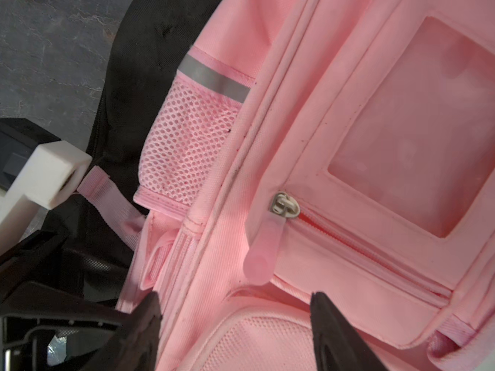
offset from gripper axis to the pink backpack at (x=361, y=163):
7cm to the right; 3cm up
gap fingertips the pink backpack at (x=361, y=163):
9cm
